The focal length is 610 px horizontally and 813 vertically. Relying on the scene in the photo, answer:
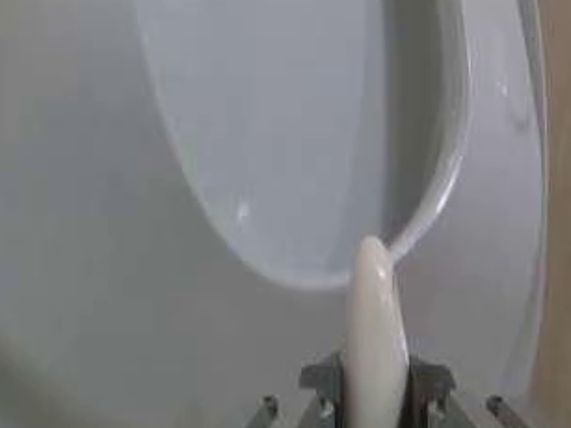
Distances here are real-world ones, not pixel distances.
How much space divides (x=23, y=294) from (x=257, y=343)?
0.090m

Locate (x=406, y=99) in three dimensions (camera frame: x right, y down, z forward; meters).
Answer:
(0.075, -0.053, 0.367)

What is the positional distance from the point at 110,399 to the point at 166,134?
0.268 ft

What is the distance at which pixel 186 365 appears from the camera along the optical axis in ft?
0.804

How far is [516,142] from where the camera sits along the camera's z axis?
348 millimetres

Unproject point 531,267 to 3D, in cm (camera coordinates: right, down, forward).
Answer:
(14.9, 2.4, 35.3)

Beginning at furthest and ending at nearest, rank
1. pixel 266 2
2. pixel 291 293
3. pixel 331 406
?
pixel 266 2, pixel 291 293, pixel 331 406

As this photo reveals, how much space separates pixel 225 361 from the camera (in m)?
0.252

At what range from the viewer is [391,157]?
1.210 ft

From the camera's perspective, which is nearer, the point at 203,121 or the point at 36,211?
the point at 36,211

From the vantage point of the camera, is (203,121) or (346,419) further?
(203,121)

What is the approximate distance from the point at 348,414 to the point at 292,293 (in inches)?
3.20

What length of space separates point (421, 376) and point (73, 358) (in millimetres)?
125

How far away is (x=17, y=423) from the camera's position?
0.747 feet

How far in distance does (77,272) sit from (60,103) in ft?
0.147

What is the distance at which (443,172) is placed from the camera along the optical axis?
319mm

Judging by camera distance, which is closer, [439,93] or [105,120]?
[105,120]

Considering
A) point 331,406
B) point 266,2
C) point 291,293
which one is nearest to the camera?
point 331,406

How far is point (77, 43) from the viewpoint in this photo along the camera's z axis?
194 mm

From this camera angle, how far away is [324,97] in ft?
1.144

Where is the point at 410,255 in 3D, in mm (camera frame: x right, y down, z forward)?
(62, 16, 298)

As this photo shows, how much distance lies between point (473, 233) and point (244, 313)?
0.472 feet

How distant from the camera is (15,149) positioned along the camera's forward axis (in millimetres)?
193
